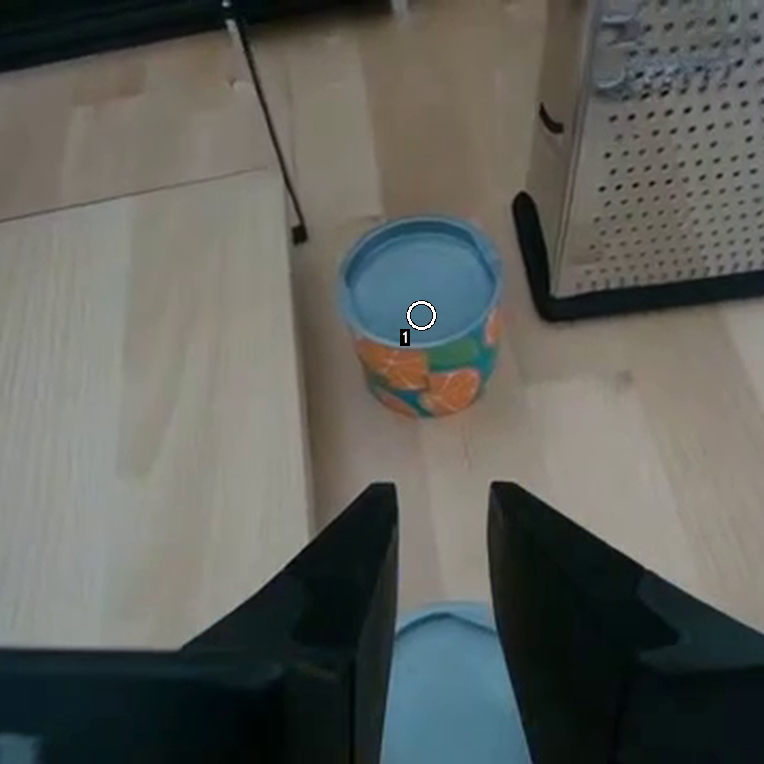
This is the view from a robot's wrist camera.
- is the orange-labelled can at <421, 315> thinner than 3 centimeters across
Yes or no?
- no
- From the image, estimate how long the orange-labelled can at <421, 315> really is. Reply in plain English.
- Around 8.1 centimeters, longest side.
